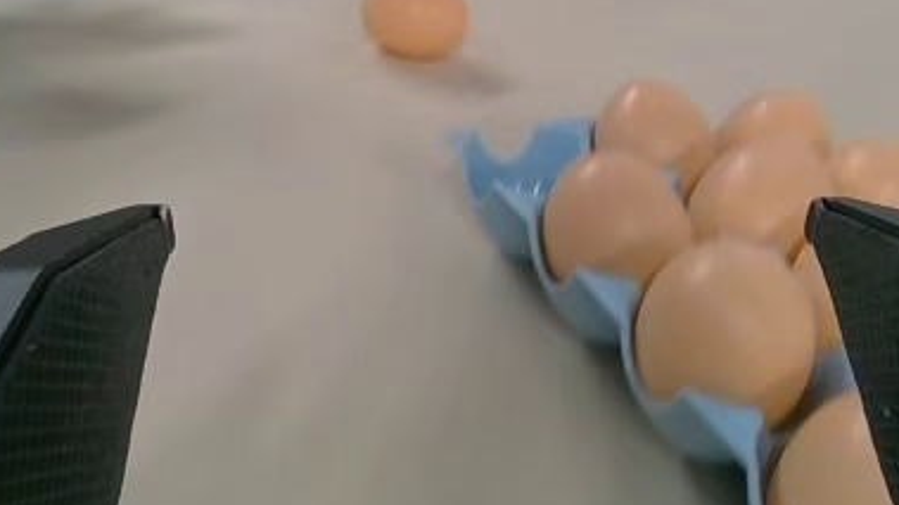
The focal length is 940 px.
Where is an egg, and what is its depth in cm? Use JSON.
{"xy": [724, 318], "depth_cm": 22.2}
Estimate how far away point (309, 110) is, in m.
0.380
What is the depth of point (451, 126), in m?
0.388
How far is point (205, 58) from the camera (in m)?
0.408
